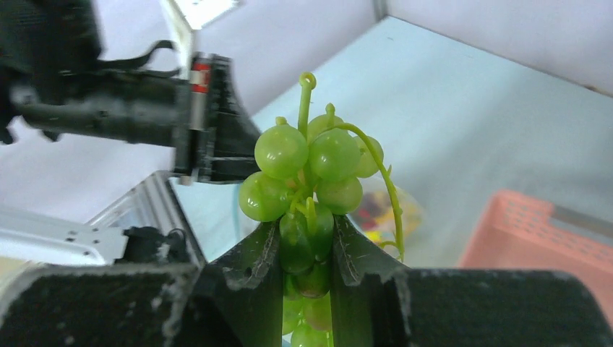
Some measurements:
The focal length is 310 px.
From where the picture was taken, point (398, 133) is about 600 millimetres away.
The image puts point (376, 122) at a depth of 633 millimetres.
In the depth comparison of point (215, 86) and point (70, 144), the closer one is point (215, 86).
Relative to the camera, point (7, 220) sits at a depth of 374 millimetres.
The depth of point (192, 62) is 220 millimetres.
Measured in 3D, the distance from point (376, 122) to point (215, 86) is 452 millimetres.
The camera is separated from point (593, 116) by 493 millimetres.
